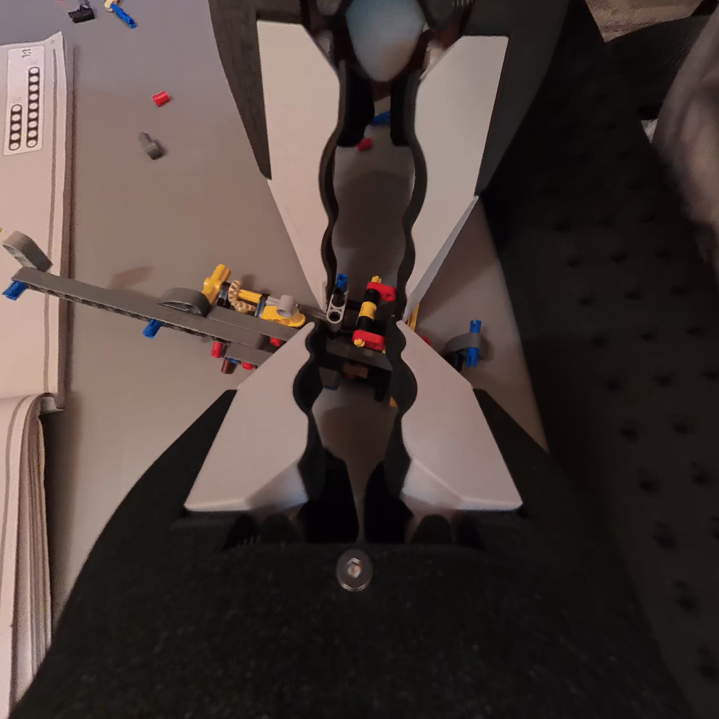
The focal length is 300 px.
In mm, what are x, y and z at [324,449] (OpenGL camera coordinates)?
(-17, -45, -152)

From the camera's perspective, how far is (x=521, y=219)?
0.550 feet

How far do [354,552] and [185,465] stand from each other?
4.5 centimetres

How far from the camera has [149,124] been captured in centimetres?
20.4

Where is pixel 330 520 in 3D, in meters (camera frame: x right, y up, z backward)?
(-0.014, -0.076, -0.143)

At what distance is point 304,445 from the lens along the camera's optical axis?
0.08 metres

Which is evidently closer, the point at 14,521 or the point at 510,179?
the point at 14,521

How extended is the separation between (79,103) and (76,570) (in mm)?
291

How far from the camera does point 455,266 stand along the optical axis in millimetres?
178

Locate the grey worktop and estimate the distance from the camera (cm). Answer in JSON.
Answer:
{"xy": [167, 202], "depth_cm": 18.9}

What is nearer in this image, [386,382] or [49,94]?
[386,382]

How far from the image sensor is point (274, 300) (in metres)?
0.15

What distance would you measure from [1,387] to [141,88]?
0.706 feet

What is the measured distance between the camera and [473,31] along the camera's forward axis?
84mm

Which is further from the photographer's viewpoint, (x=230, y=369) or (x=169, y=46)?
(x=169, y=46)

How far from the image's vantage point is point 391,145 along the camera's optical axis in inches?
7.89

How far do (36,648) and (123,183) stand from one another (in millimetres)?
242

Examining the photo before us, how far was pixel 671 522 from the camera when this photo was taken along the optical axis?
12.5 centimetres
